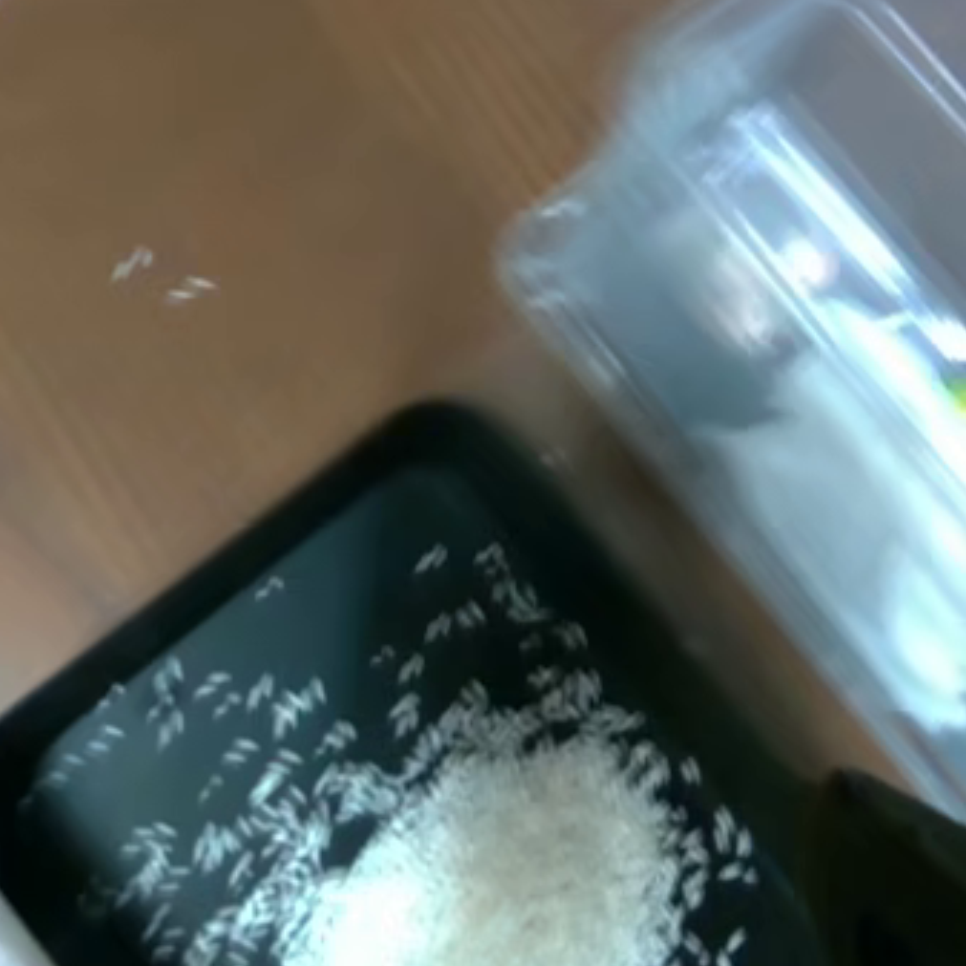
Operator: side-to-side offset of the black tray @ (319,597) from fingertips
(in meters) Positive means right.
Robot: -0.022
Operator: What is the depth gap between the gripper fingertips and the black tray, along the approach direction only in meters?
Robot: 0.183
